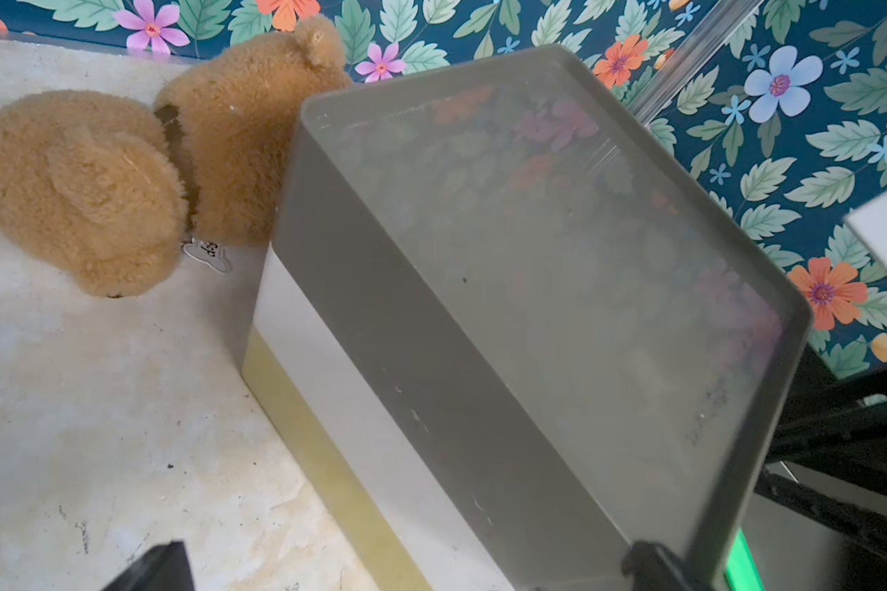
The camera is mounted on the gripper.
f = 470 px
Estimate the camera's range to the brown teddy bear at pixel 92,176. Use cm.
24 cm.
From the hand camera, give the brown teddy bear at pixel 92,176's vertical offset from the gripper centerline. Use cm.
Up 4 cm.
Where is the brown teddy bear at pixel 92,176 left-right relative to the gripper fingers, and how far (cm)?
Left 16 cm.
